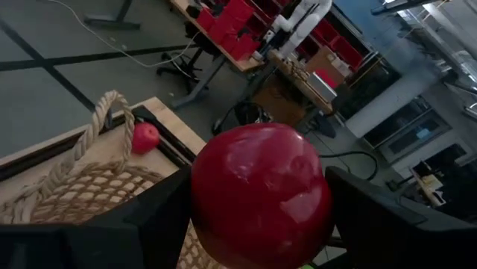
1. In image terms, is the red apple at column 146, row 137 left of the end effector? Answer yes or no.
Yes
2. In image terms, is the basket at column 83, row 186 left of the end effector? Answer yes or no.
Yes
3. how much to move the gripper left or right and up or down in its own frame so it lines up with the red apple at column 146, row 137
Shift 19.2 centimetres left and 10.4 centimetres down.
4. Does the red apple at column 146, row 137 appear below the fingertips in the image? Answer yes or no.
No.
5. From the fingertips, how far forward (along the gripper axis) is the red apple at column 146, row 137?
33.9 centimetres ahead.
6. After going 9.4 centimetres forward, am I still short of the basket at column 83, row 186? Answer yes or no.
Yes
